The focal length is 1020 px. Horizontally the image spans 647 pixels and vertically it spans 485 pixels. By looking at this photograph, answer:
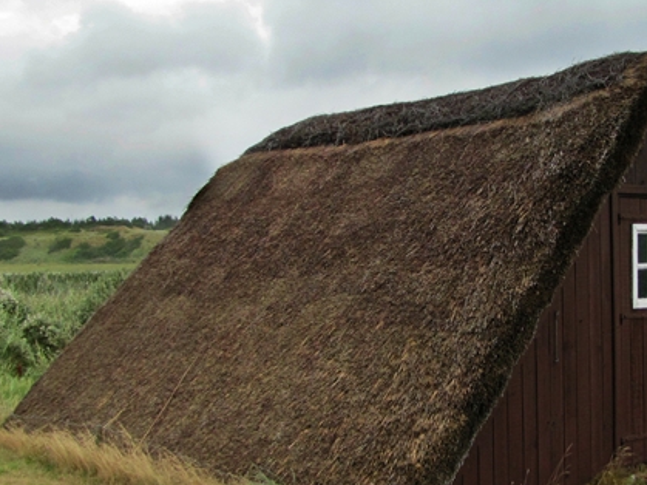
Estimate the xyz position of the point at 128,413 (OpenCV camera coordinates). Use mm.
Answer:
(-1966, 1747, 10640)

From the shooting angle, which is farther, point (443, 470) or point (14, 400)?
point (14, 400)

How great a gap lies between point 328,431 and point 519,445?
4.92 ft

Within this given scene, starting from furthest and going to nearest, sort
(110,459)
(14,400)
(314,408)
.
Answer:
(14,400) > (110,459) > (314,408)

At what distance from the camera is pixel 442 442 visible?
22.4 feet

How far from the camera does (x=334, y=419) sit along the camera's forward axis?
7.84 metres

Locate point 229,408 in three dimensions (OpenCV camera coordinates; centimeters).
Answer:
(-83, 148, 916)

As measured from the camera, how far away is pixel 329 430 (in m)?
7.79

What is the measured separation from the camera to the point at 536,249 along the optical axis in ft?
24.8

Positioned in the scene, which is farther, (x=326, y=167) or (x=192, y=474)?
(x=326, y=167)

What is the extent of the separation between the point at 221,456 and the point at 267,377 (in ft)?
2.68

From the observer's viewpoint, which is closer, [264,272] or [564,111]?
[564,111]

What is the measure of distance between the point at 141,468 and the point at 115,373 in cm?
260

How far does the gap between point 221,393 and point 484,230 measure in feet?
9.70

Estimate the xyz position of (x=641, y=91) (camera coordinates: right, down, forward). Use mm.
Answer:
(2583, -1231, 8202)

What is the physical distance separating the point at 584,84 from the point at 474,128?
1.36 m

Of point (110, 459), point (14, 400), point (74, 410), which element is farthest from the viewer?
point (14, 400)

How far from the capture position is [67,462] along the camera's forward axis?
10.3 metres

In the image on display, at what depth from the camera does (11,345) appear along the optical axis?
19.1 m

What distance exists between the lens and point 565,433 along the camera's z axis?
8.14 metres

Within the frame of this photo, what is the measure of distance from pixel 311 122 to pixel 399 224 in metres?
4.23

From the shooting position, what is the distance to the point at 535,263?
746 centimetres

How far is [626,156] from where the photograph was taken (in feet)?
26.4
